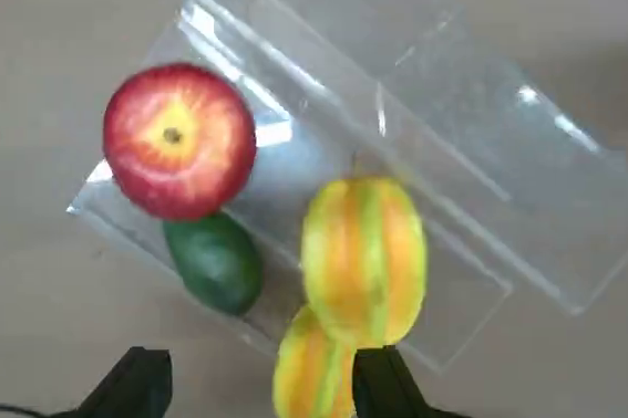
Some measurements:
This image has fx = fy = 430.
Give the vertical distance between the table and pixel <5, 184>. approx. 0 cm
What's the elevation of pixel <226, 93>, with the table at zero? approx. 15 cm
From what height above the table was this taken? approx. 37 cm
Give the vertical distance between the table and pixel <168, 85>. approx. 16 cm
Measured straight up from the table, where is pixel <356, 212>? approx. 14 cm
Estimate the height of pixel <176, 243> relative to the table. approx. 7 cm
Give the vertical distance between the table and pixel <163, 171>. approx. 16 cm
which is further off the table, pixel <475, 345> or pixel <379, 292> pixel <379, 292>
